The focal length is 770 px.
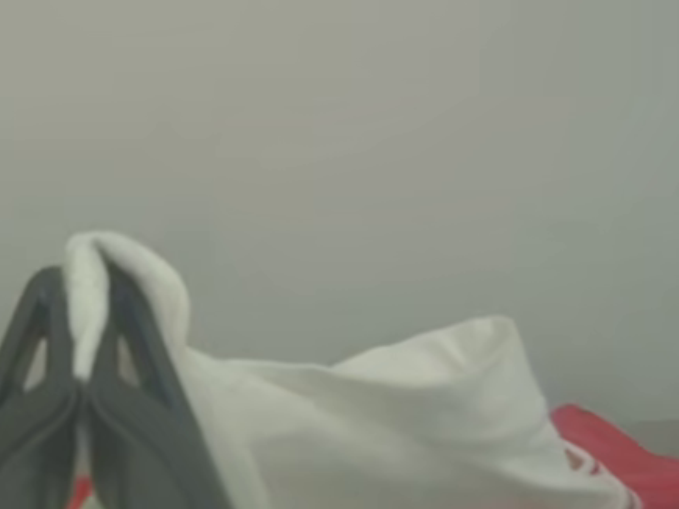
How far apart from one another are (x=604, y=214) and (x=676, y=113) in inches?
3.78

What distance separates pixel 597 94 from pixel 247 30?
0.29 metres

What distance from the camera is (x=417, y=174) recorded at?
2.039ft

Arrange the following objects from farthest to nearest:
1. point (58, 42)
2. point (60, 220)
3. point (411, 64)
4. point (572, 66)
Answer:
point (572, 66), point (411, 64), point (60, 220), point (58, 42)

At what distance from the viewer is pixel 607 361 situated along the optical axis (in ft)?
2.73

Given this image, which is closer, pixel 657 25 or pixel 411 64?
pixel 411 64

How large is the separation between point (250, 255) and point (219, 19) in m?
0.18

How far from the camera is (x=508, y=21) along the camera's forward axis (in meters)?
0.59

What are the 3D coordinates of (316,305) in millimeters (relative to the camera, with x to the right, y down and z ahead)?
(-19, 41, 642)

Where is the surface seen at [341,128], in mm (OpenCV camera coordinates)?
(1, -91, 571)

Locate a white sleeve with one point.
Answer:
(366, 448)

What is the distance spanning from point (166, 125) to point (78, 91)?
0.07 m

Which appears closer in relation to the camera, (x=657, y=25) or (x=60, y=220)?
(x=60, y=220)

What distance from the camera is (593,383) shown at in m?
0.84

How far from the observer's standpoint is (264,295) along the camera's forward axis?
2.018 ft

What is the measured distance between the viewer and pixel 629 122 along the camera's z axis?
688 millimetres

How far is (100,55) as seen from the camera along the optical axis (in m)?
0.46

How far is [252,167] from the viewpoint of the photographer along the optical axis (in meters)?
0.55
